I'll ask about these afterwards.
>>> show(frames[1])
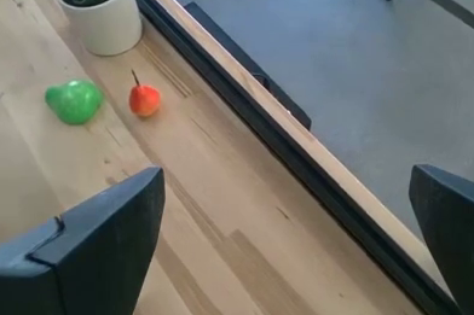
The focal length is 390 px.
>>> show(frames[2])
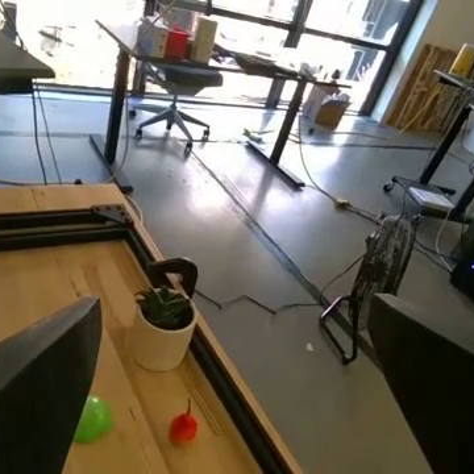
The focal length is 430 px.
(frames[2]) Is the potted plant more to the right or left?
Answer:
left
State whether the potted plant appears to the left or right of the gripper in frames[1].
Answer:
left
